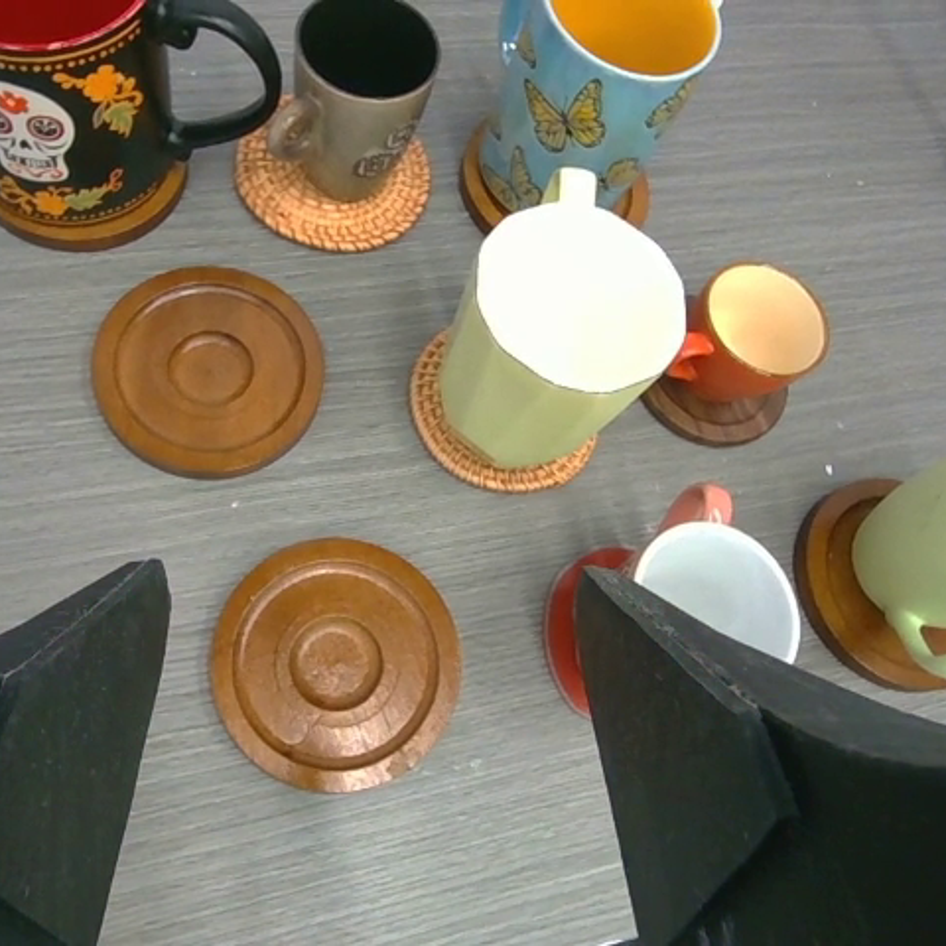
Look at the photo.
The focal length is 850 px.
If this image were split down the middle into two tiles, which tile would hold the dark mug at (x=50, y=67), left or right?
Left.
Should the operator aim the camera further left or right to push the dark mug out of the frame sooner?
Right.
